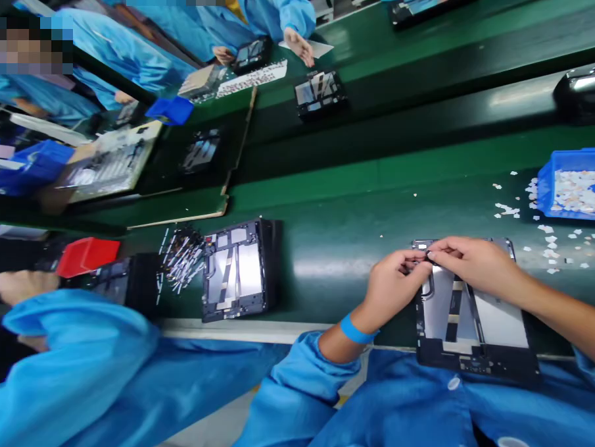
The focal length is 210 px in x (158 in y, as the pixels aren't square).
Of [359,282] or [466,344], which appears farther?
[359,282]

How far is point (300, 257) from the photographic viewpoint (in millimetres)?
484

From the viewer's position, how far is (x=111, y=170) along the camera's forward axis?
118.5 cm

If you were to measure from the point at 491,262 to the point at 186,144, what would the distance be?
3.395ft

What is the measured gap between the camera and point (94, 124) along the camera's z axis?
1526mm

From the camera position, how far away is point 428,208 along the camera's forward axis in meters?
0.355

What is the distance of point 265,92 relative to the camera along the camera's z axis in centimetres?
80.0

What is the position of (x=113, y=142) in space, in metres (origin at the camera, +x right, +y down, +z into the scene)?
(-0.803, -0.493, 1.291)

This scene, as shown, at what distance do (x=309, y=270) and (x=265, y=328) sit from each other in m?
0.185

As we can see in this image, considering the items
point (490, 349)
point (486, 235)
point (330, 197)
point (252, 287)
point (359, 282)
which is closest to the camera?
point (490, 349)

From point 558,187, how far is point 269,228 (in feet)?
1.866

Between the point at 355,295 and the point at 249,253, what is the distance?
251 millimetres

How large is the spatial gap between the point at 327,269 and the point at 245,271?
0.167 meters

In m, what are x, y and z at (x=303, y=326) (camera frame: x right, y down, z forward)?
(0.015, 0.275, 0.438)

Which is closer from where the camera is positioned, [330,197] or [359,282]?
[359,282]

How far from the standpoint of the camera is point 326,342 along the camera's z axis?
306 mm

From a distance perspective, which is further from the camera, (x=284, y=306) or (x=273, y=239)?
(x=273, y=239)

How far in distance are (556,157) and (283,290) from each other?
581mm

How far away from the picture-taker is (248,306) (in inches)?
17.44

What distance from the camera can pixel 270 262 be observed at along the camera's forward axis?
0.480 metres

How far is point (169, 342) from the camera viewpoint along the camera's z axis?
74.7cm

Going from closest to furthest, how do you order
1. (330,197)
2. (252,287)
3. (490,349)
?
(490,349) < (252,287) < (330,197)

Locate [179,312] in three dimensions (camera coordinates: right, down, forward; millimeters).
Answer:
(-285, 302, 655)
